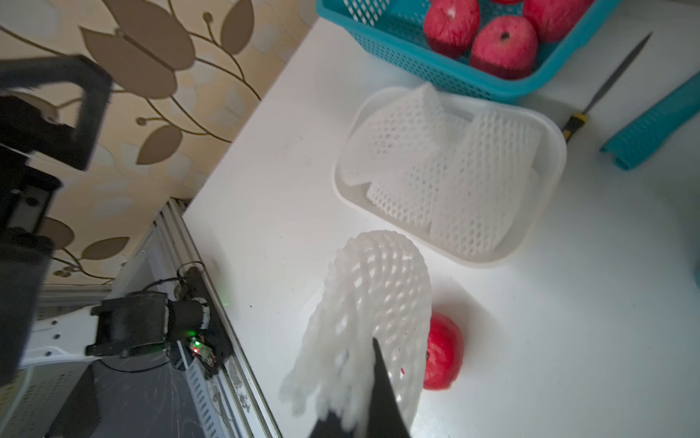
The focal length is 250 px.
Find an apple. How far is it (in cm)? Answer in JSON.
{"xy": [504, 50], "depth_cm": 25.5}
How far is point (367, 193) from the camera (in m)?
0.316
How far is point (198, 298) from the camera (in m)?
0.472
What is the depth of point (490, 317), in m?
0.273
